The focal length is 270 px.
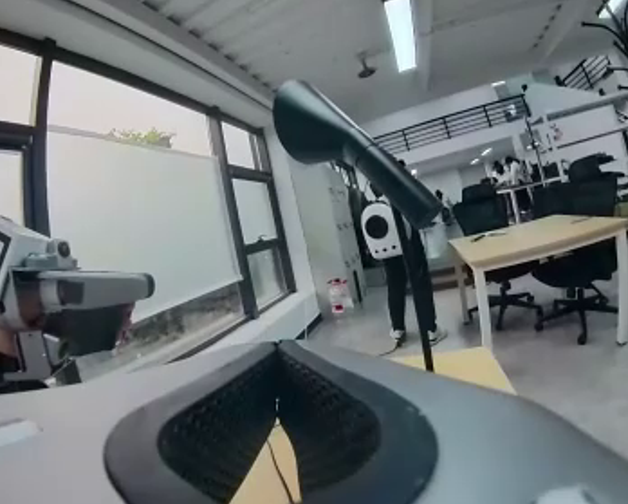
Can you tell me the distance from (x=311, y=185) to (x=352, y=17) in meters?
1.90

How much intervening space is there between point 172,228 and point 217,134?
117.4cm

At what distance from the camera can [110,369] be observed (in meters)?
1.37

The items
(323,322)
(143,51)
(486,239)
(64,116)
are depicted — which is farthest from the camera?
(323,322)

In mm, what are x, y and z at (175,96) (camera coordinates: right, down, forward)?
(-1229, -1379, 1995)

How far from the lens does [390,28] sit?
5.615ft

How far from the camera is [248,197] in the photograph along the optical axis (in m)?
2.90

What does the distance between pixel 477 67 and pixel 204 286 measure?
4.54 metres

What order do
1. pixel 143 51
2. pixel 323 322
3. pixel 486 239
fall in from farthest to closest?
1. pixel 323 322
2. pixel 486 239
3. pixel 143 51

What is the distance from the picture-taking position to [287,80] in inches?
108.50

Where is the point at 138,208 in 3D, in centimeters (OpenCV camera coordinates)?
(-123.7, -27.8, 166.4)

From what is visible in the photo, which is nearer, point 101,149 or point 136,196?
point 101,149

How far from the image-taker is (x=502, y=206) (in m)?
2.30

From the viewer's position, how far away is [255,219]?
9.734 feet

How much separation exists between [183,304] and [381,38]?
3.16 m

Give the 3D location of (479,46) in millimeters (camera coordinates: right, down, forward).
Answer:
(2184, -2477, 2617)

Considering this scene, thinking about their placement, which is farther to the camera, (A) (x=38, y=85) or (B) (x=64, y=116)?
(B) (x=64, y=116)

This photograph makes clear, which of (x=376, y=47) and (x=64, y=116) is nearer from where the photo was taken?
(x=64, y=116)

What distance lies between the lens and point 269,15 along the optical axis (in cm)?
169.2

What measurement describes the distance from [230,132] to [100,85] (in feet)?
5.12

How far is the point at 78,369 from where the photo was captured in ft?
3.83

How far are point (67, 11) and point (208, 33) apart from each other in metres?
1.15

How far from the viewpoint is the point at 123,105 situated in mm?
1576
